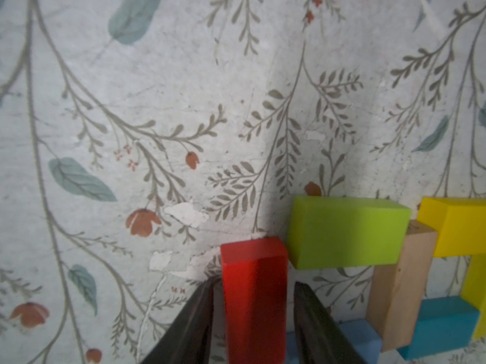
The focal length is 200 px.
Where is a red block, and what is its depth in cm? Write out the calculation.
Pixel: (254, 308)
Edge pixels: (224, 303), (286, 300)
Size in pixels = √((286 - 224)² + (303 - 300)²) = 62 px
True size ≈ 2.8 cm
Depth = focal length · true size / size in pixels = 200 · 2.8 / 62 = 9.0 cm
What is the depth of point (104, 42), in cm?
7.1
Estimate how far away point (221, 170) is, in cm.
9.1
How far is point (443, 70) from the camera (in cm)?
10.8
